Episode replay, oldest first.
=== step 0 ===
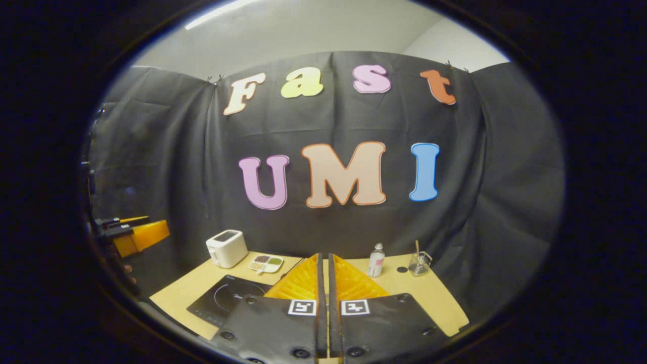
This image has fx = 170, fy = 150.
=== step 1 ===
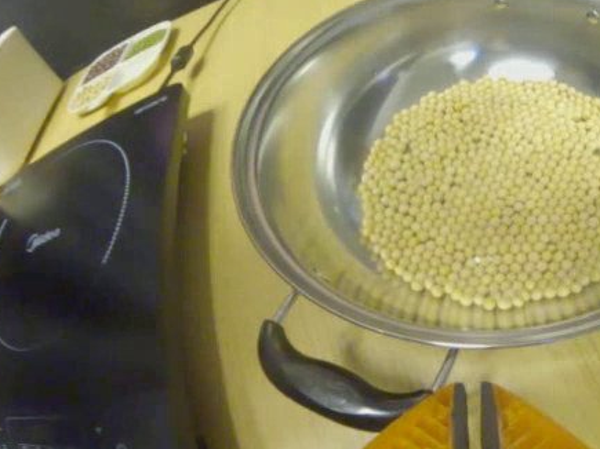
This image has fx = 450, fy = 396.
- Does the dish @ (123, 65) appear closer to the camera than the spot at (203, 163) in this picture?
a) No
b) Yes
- a
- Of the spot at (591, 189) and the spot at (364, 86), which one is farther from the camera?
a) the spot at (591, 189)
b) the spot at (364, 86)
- b
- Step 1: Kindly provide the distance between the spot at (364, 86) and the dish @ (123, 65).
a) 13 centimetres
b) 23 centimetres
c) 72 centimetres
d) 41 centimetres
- d
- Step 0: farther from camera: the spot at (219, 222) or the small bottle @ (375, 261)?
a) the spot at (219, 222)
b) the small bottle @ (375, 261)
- a
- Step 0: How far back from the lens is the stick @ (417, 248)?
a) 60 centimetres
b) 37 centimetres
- a
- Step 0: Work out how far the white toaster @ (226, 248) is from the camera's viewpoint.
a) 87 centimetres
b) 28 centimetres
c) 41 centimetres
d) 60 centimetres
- d
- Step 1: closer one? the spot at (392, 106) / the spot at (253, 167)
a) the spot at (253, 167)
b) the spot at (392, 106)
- a
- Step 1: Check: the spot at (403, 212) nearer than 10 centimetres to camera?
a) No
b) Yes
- a
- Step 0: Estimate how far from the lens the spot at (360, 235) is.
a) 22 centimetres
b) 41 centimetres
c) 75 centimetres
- c
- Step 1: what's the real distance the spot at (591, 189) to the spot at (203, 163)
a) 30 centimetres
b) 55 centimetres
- a
